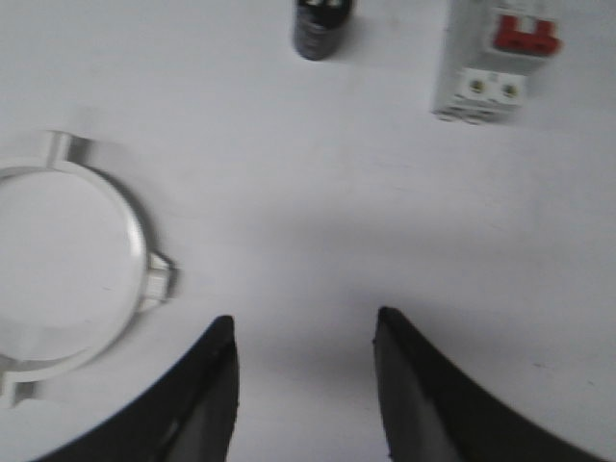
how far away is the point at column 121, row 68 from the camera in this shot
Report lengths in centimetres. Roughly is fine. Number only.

28

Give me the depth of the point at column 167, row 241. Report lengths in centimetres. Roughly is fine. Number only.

28

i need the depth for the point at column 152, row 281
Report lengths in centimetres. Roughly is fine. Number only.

28

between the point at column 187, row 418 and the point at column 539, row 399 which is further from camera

point at column 539, row 399

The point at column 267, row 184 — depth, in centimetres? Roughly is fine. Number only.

28

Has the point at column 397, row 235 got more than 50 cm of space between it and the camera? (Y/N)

N.

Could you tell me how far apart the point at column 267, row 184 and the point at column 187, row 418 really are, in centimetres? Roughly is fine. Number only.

22

